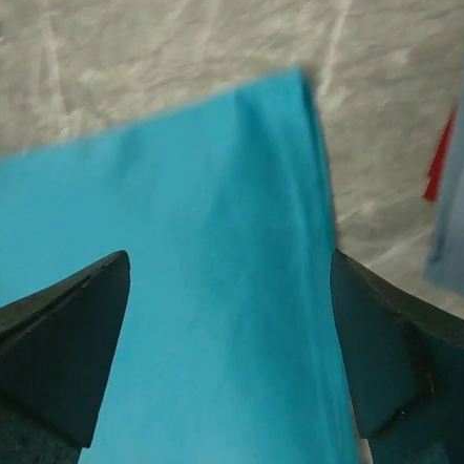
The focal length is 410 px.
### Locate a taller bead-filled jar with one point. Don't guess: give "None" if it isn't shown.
None

### How far left/right must the TCP travel to sit in line with the cloth near (213, 308)? Roughly is fine. Don't guess: give "None" if it isn't shown.
left 13 millimeters

